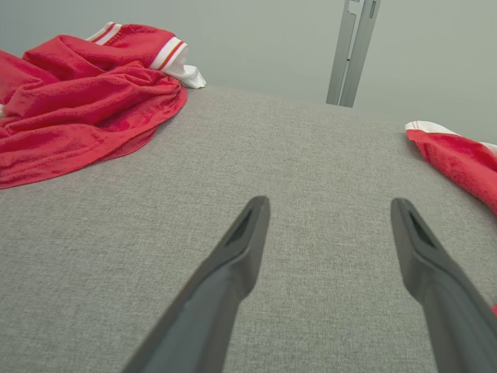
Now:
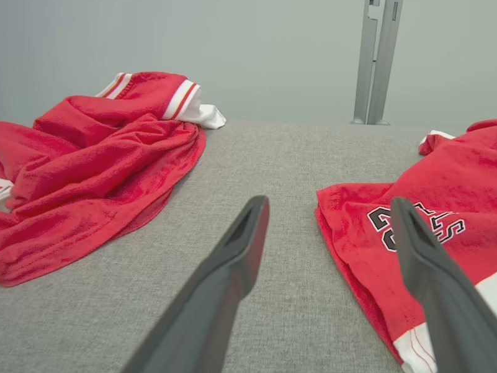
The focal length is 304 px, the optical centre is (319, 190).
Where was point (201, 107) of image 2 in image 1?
[185, 66]
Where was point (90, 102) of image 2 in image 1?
[81, 44]
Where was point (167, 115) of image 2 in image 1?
[154, 65]
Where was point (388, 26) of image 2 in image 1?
[365, 23]
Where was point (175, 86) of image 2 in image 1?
[164, 41]
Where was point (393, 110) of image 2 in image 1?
[362, 102]
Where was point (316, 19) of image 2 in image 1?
[299, 6]
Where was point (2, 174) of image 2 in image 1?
out of view
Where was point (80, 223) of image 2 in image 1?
[71, 142]
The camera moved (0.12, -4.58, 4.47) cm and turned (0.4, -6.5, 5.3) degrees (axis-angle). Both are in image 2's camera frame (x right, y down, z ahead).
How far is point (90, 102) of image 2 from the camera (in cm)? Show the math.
Same point in image 1: (81, 44)
Lens distortion: too large to triangulate
Depth by eye ≈ 31.4 cm
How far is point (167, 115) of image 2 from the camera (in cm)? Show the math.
Same point in image 1: (154, 65)
Lens distortion: small
Corrected for the turn = (154, 65) rotated by (-0.4, 6.5, -5.3) degrees = (187, 87)
Disparity in y = 87 − 115 = -28 px
Pixels from centre = 87 − 190 = -103 px
Depth = (focal length × move down − pixels from centre × move ahead) / disparity = (304 × (-4.58) − (-103) × 4.47) / (-28) = (-1392.32 − (-460.41)) / (-28) = -931.91 / (-28) = 33.3 cm
